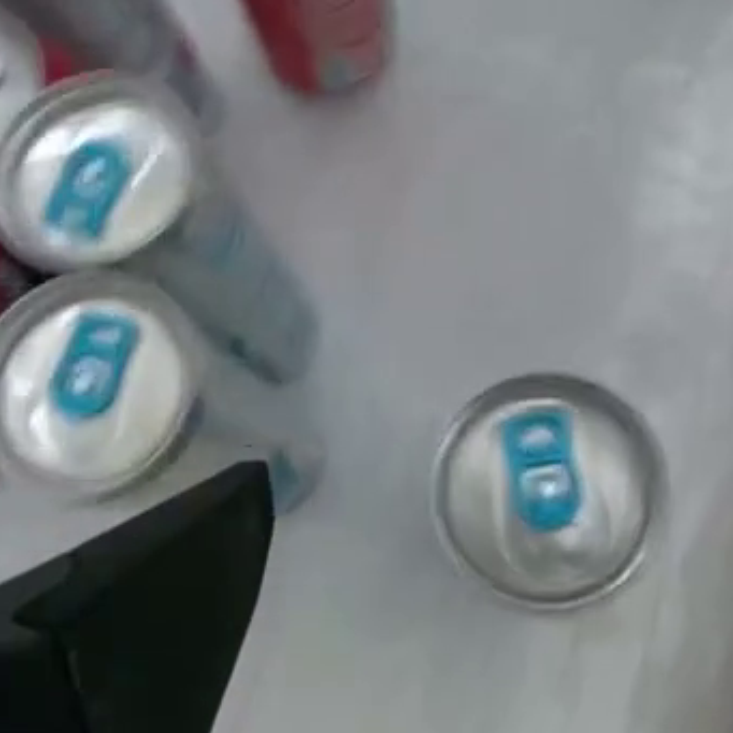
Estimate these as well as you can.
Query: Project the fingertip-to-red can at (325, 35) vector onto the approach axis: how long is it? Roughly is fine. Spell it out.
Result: two hundred six millimetres
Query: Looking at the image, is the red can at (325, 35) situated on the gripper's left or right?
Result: left
